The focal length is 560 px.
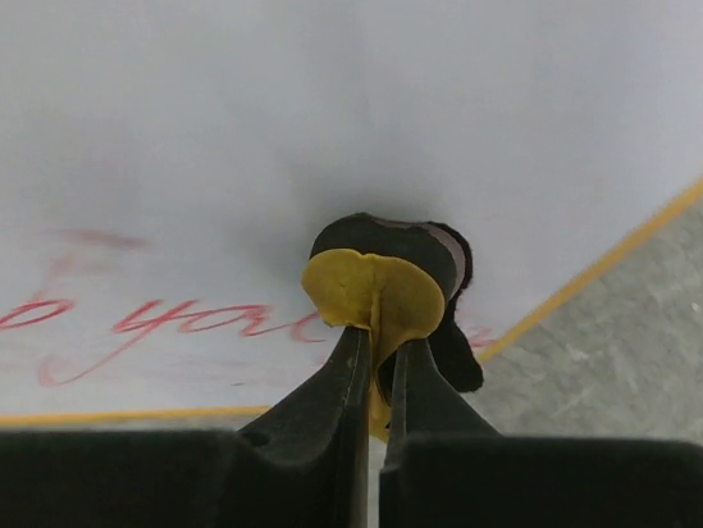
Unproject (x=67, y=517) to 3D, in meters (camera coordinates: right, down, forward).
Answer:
(-0.015, 0.014, 0.032)

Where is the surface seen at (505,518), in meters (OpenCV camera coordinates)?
(0.008, 0.014, 0.029)

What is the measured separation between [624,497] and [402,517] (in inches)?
0.49

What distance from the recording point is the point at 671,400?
32.4 centimetres

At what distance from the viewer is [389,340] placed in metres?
0.125

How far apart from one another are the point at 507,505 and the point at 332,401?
6.1cm

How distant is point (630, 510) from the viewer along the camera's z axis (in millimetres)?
29

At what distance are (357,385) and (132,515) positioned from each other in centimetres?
6.9

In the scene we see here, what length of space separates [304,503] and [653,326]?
307 mm

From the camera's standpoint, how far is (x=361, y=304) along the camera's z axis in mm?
126

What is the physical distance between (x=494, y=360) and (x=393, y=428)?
0.207m

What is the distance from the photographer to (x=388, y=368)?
105 mm

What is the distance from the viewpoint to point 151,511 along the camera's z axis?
0.032 meters

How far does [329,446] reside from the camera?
6.8cm

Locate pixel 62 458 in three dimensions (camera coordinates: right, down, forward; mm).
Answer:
(-17, 11, 34)

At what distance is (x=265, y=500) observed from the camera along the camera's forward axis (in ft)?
0.136

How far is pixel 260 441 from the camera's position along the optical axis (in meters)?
0.071
